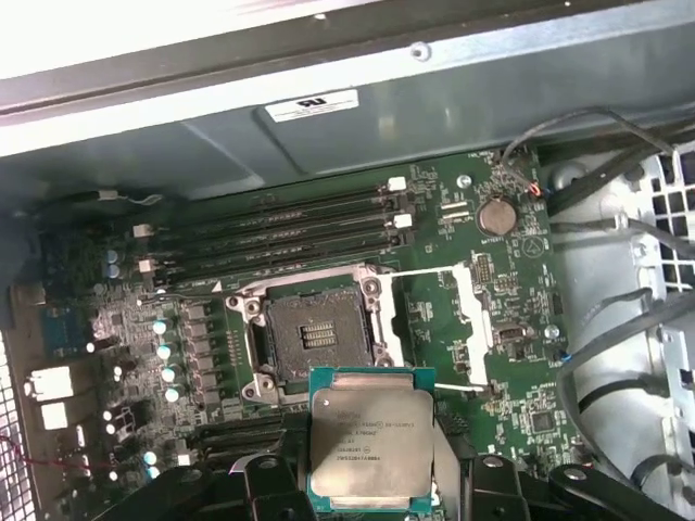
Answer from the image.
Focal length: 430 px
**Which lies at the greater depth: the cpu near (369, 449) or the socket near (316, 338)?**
The socket, it's more distant.

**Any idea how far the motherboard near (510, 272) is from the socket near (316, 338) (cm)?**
approx 12 cm

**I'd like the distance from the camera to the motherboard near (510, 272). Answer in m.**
0.25 m, roughly.

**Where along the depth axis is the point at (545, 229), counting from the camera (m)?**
That's 0.25 m.

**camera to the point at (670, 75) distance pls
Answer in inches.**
Somewhere near 7 in.

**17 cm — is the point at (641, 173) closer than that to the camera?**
no

